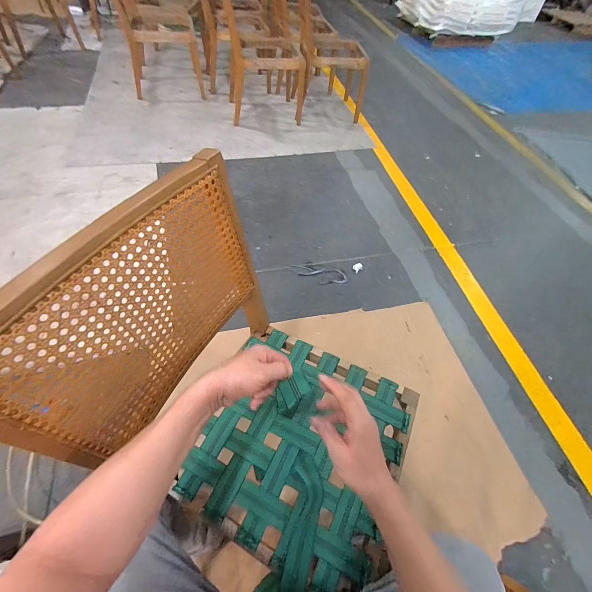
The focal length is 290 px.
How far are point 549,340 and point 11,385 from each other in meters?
1.947

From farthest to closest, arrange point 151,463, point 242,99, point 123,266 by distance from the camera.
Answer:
1. point 242,99
2. point 123,266
3. point 151,463

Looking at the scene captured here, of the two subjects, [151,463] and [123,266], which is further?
[123,266]

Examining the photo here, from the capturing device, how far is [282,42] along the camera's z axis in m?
2.179

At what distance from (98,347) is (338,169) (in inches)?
77.45

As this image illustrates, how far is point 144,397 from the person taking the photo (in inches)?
18.32

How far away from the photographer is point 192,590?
452 millimetres

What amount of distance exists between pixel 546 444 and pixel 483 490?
0.333 metres

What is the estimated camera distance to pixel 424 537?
35.5 centimetres

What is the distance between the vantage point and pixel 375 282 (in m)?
1.493

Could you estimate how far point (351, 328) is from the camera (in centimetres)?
131.6

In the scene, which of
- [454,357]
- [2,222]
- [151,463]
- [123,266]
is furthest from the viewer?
[2,222]

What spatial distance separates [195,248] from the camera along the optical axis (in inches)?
18.51

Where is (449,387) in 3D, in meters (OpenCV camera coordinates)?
(0.626, 0.371, 1.181)

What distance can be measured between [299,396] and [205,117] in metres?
2.534

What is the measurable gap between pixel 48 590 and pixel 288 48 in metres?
2.854

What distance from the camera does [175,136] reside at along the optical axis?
2.277 meters

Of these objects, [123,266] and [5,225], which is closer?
[123,266]

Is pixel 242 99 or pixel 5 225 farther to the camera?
pixel 242 99

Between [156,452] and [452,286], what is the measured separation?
1.562m

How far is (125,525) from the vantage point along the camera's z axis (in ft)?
0.996

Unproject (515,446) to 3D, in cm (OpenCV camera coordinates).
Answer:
(85.5, 58.5, 113.0)

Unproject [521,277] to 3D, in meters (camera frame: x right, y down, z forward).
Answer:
(1.267, -0.102, 1.635)
